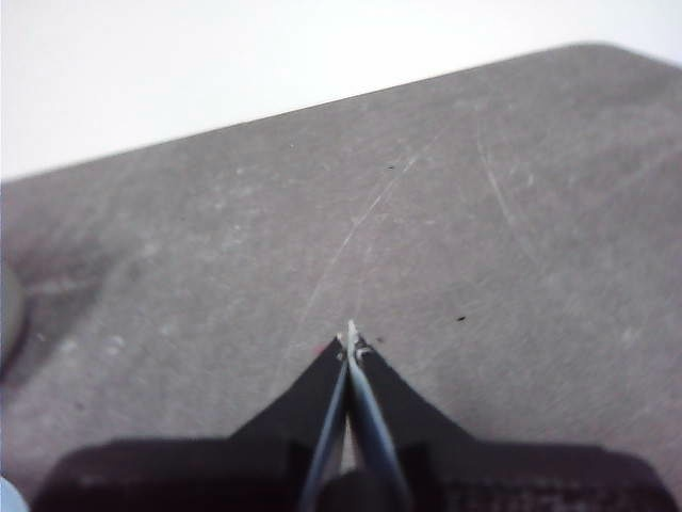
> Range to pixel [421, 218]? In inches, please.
Approx. 15.8 inches
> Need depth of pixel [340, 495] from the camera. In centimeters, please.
Approx. 10.4 centimeters
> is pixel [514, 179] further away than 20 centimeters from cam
Yes
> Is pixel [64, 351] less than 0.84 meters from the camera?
Yes
